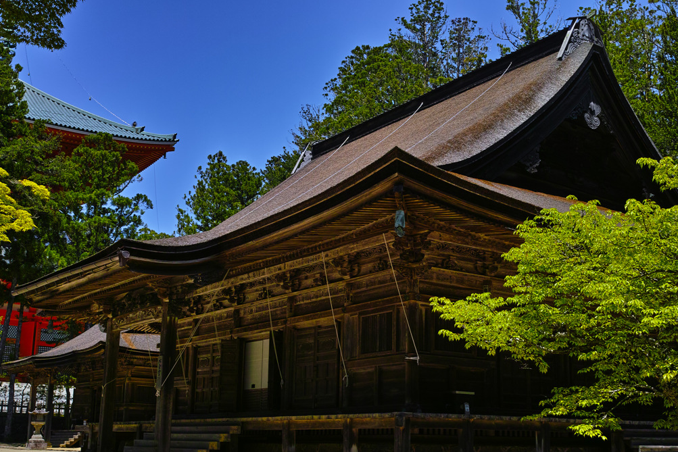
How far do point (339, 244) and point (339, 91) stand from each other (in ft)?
78.3

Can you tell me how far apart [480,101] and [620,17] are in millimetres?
15873

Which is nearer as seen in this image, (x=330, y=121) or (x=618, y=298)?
(x=618, y=298)

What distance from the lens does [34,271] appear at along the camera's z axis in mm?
23154

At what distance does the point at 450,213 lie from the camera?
29.8 ft

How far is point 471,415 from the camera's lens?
31.2 ft

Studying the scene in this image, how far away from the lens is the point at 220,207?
1279 inches

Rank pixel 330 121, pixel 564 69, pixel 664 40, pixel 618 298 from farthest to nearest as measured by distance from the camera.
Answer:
1. pixel 330 121
2. pixel 664 40
3. pixel 564 69
4. pixel 618 298

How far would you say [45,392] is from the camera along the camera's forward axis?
32771 mm

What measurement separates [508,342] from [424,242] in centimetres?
211

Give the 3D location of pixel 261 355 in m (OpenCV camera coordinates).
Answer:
(-1.53, 2.57, 13.46)

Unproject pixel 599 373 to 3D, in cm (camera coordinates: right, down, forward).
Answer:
(299, 169, 780)

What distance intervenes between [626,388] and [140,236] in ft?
74.1

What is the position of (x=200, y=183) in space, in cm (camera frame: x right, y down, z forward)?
(-708, -218, 3470)

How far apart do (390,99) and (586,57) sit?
59.4 feet

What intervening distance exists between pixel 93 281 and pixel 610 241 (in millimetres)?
8716

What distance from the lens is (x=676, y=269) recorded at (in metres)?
7.25

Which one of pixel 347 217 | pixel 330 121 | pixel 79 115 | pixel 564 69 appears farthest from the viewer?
pixel 79 115

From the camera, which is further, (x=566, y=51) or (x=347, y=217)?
(x=566, y=51)

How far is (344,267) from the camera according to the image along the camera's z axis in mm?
11079

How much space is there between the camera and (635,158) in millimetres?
14793

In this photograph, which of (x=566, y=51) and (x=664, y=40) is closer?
(x=566, y=51)

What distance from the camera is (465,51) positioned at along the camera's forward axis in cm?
3949
